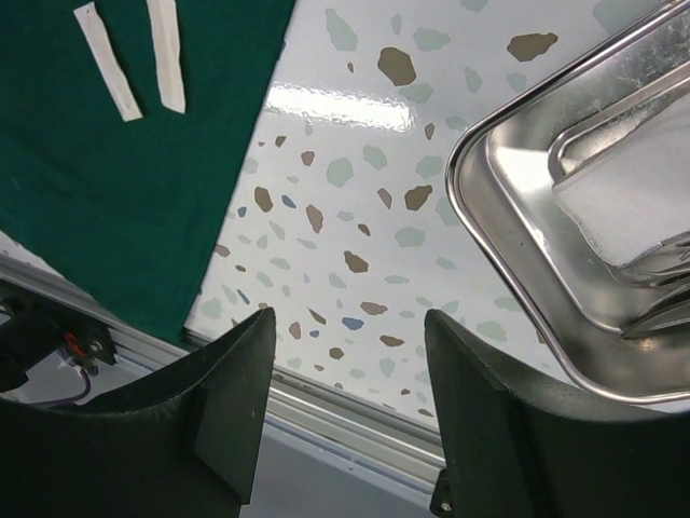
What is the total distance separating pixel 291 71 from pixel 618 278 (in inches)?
8.17

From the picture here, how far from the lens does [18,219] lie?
0.443m

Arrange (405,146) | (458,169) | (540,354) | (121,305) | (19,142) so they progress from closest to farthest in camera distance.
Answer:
(458,169)
(405,146)
(540,354)
(19,142)
(121,305)

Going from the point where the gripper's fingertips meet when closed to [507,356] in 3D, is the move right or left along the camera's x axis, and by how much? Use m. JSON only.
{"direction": "right", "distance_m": 0.037}

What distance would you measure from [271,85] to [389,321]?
173mm

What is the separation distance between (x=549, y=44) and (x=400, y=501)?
16.72 inches

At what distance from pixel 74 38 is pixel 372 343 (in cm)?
29.6

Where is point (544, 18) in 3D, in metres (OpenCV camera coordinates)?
(0.080, -0.103, 0.175)

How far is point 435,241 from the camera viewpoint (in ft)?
0.837

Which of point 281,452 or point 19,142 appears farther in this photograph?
point 281,452

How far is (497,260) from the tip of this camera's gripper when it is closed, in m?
0.082

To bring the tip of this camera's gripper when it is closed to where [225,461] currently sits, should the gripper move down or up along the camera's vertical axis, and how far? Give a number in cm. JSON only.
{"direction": "down", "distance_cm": 2.4}

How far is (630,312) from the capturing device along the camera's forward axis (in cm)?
22.7

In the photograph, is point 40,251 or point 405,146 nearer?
point 405,146

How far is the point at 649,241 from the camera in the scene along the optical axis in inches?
7.68

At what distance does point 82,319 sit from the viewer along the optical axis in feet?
1.660

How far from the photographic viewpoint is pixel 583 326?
0.779ft

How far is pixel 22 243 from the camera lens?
1.529 feet

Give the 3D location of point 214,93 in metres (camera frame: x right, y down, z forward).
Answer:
(-0.086, -0.106, 0.259)

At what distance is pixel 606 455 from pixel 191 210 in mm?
324

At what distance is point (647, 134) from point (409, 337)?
0.188 m

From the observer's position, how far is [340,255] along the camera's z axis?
0.292 meters

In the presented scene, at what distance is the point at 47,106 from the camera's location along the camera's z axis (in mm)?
329

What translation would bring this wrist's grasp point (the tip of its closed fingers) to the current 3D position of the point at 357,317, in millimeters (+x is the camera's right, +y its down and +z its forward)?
(4, 21, 170)

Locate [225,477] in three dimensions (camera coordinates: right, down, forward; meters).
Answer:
(-0.028, 0.046, 0.091)

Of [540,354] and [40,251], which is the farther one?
[40,251]

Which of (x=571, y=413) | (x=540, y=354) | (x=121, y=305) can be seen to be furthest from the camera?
(x=121, y=305)
